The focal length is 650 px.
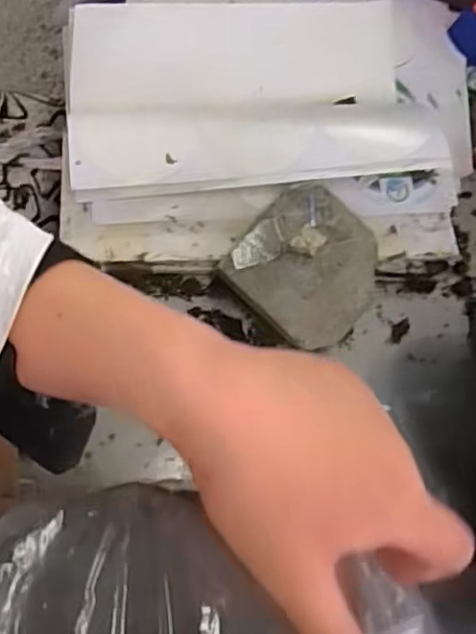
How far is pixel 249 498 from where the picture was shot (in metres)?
0.249

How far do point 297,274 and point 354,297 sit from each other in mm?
63

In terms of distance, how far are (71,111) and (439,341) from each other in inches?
19.53

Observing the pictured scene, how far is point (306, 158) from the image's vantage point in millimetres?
725

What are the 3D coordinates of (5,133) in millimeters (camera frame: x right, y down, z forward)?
(-337, -267, 880)

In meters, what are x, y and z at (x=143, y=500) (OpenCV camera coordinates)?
(-0.040, 0.072, 0.274)

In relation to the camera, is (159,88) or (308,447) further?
(159,88)

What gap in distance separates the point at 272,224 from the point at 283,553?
19.47 inches

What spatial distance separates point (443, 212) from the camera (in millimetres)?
781

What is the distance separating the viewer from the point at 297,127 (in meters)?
0.756

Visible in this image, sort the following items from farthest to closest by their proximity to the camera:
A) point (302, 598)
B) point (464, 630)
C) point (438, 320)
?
point (438, 320)
point (464, 630)
point (302, 598)

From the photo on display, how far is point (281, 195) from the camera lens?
28.18 inches

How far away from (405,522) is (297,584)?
0.046 m

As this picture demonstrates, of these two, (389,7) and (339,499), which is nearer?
(339,499)

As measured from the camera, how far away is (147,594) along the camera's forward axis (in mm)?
262

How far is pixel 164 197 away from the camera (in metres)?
0.717

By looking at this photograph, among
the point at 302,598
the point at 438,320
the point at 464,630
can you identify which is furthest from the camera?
the point at 438,320

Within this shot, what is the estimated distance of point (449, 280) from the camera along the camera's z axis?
784 mm

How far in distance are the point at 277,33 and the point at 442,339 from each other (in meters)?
0.414

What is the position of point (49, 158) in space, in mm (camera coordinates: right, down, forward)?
(-267, -225, 870)

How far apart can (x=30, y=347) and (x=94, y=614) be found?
10.2 cm

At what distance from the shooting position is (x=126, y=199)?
712mm

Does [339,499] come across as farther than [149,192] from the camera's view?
No
